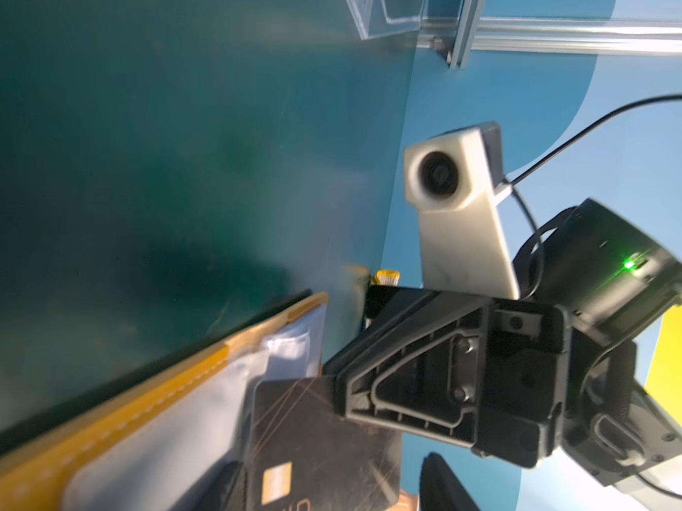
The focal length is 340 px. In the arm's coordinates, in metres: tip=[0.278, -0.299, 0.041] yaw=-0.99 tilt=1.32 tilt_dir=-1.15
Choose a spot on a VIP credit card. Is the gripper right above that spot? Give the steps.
VIP credit card: at (312, 467)
Where the gripper would land: (244, 454)
Error right in the image: about 0.011 m
Error up in the image: about -0.020 m
Image right, in the arm's axes = (cos(yaw), sin(yaw)) = (cos(-0.99), sin(-0.99)) = (0.549, -0.836)
Image up, in the arm's axes = (-sin(yaw), cos(yaw)) = (0.836, 0.549)
Move = error right * image right + error up * image up = 0.011 * (0.549, -0.836) + (-0.020) * (0.836, 0.549) = (-0.011, -0.020) m
Target = tip + move = (0.278, -0.299) + (-0.011, -0.020) = (0.267, -0.319) m
Distance to move = sqrt((-0.011)^2 + (-0.020)^2) = 0.023 m
Lined up (within 0.02 m)? 0.023 >= 0.02, so no
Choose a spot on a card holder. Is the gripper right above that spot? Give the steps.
Card holder: at (125, 417)
Where the gripper would land: (244, 454)
Error right in the image: about -0.021 m
Error up in the image: about 0.043 m
Image right, in the arm's axes = (cos(yaw), sin(yaw)) = (cos(-0.99), sin(-0.99)) = (0.549, -0.836)
Image up, in the arm's axes = (-sin(yaw), cos(yaw)) = (0.836, 0.549)
Move = error right * image right + error up * image up = -0.021 * (0.549, -0.836) + 0.043 * (0.836, 0.549) = (0.024, 0.041) m
Target = tip + move = (0.278, -0.299) + (0.024, 0.041) = (0.302, -0.258) m
Distance to move = sqrt(0.024^2 + 0.041^2) = 0.048 m
Lined up (within 0.02 m)? 0.048 >= 0.02, so no
